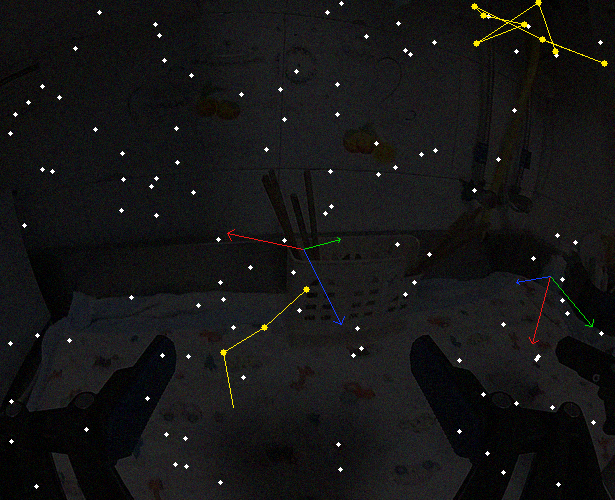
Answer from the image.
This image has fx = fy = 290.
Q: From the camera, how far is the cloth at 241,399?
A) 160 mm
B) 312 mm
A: B) 312 mm
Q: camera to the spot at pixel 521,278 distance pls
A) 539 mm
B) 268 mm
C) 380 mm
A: A) 539 mm
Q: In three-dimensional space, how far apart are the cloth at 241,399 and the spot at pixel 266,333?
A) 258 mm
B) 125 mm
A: B) 125 mm
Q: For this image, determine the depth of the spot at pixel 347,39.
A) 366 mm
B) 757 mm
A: A) 366 mm
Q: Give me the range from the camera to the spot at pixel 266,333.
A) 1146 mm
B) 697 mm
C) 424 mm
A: C) 424 mm
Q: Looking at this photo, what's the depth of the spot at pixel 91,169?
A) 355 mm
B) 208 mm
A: A) 355 mm
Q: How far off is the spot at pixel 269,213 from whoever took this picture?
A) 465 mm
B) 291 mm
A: A) 465 mm
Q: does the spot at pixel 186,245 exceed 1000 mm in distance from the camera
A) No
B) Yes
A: A) No
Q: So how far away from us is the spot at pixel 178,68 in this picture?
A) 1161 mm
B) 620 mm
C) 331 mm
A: C) 331 mm
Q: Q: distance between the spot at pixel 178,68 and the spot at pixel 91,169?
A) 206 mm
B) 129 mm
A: A) 206 mm
